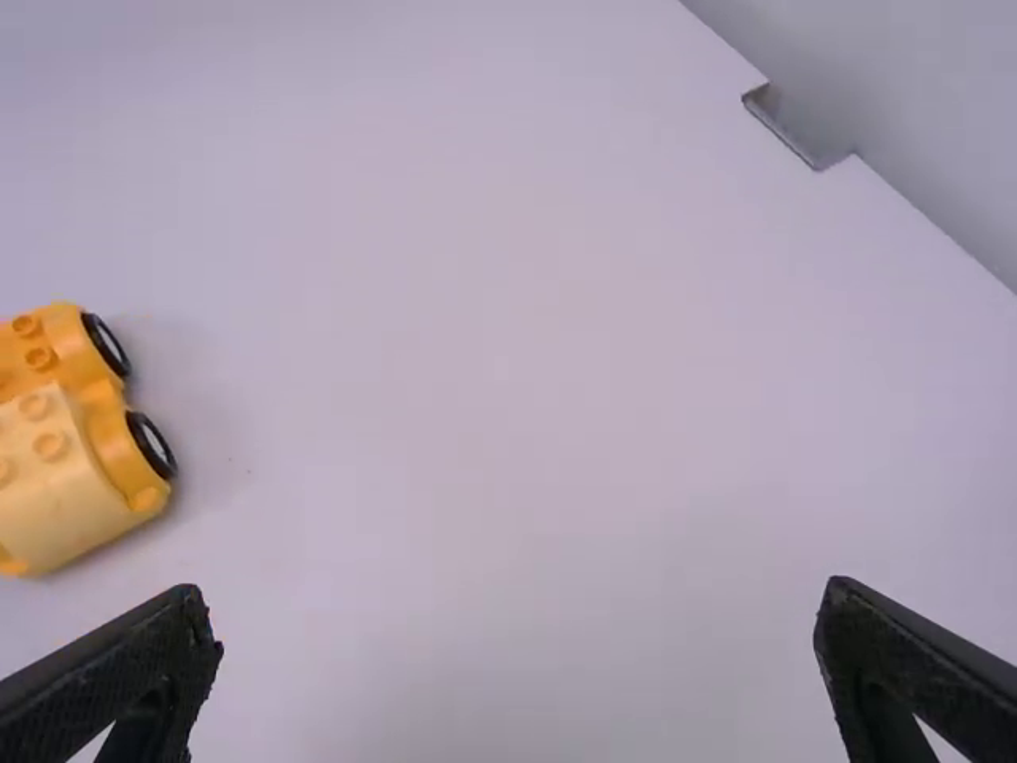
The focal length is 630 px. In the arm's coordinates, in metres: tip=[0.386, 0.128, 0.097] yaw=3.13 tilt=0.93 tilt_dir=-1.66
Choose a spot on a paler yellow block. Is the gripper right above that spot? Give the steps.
Paler yellow block: at (53, 476)
Going straight down, the gripper lands at: (477, 668)
Gap right in the image ≈ -0.135 m
Gap up in the image ≈ 0.052 m
Image right, in the arm's axes = (cos(yaw), sin(yaw)) = (cos(3.13), sin(3.13)) = (-1.000, 0.012)
Image up, in the arm's axes = (-sin(yaw), cos(yaw)) = (-0.012, -1.000)
Move = gap right × image right + gap up × image up = -0.135 × (-1.000, 0.012) + 0.052 × (-0.012, -1.000) = (0.134, -0.054) m
Target = tip + move = (0.386, 0.128) + (0.134, -0.054) = (0.520, 0.074) m
Distance to move = √(0.134² + (-0.054)²) = 0.144 m
Lined up (within 0.02 m)? 0.144 ≥ 0.02, so no
